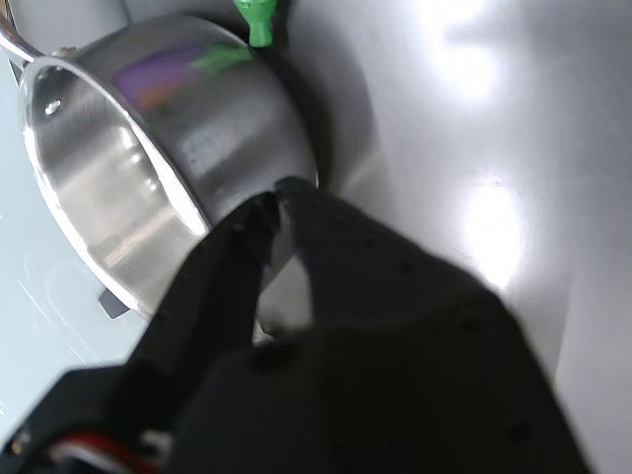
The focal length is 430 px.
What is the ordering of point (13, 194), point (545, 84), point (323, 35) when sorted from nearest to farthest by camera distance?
point (545, 84), point (323, 35), point (13, 194)

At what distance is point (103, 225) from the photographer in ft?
1.04

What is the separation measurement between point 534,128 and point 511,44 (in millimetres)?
40

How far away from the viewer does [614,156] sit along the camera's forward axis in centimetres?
14.4

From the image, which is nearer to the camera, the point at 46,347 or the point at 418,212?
the point at 418,212

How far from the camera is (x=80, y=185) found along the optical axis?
30.2 cm

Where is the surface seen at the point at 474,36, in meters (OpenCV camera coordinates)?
(0.073, -0.088, 0.154)

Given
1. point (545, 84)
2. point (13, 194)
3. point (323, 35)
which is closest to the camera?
point (545, 84)

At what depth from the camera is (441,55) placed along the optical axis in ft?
0.56

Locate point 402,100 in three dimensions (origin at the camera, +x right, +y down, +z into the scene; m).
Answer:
(0.047, -0.069, 0.197)

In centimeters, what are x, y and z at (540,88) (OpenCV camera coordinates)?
(10.1, -6.6, 15.0)

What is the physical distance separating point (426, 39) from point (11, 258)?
0.55 m

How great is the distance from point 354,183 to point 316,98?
0.183ft

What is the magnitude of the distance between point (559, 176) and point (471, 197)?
52mm

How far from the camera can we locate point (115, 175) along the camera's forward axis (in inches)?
12.64

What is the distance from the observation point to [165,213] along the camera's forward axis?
1.126 ft

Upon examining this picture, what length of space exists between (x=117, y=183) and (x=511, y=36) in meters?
0.30

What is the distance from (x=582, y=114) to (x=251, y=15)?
163 millimetres

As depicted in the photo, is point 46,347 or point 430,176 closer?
point 430,176

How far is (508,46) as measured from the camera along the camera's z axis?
14.8cm

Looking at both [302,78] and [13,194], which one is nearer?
[302,78]

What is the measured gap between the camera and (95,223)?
313mm

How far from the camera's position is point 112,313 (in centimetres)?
55.2
